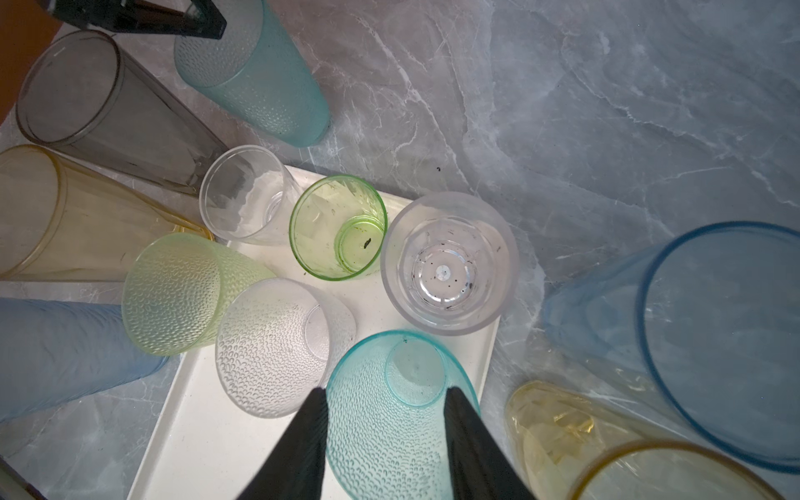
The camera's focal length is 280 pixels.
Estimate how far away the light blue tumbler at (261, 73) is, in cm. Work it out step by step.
Physical span ≈ 7.1 cm
Edges: (226, 109), (293, 43)
Span in pixels = sqrt((293 - 226)^2 + (109 - 43)^2) = 94 px
Depth = focal length * physical span / span in pixels = 280 * 7.1 / 94 = 21.1 cm
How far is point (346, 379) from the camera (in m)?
0.14
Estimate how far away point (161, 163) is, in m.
0.23
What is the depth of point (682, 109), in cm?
25.9
